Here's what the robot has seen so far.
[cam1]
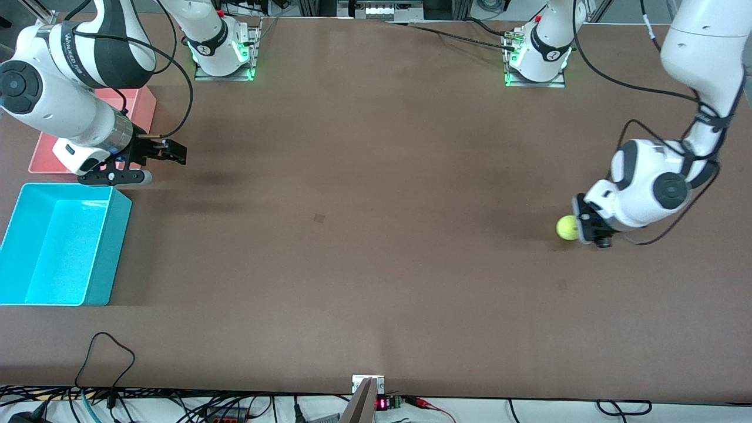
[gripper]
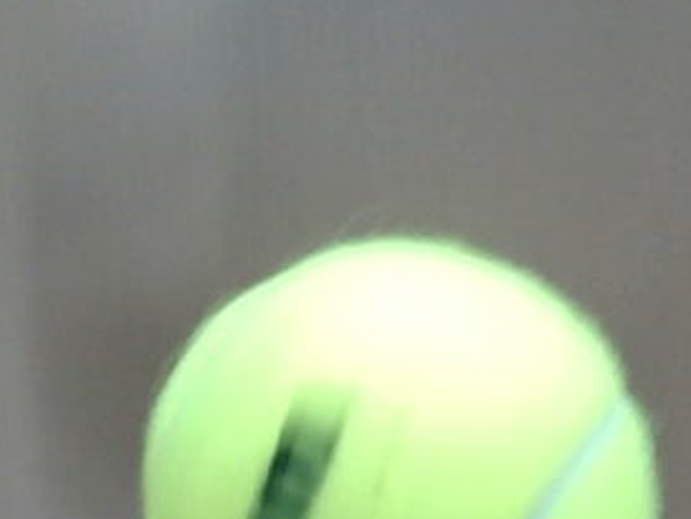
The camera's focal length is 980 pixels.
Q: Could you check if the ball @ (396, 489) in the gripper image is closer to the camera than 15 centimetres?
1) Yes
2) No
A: 1) Yes
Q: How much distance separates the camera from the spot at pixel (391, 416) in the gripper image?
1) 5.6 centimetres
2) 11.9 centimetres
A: 2) 11.9 centimetres
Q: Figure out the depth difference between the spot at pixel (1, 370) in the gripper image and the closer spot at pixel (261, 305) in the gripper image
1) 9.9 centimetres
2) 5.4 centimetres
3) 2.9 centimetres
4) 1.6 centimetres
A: 3) 2.9 centimetres
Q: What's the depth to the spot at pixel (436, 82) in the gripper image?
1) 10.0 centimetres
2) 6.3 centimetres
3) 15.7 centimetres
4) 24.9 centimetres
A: 3) 15.7 centimetres
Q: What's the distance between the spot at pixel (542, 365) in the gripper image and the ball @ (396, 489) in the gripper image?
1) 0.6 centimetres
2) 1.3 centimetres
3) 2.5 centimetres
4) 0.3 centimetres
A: 3) 2.5 centimetres
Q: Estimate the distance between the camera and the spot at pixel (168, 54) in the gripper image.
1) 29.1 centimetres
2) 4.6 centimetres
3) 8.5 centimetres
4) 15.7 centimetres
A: 4) 15.7 centimetres
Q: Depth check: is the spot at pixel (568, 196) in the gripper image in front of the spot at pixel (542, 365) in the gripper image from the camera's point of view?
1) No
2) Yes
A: 1) No
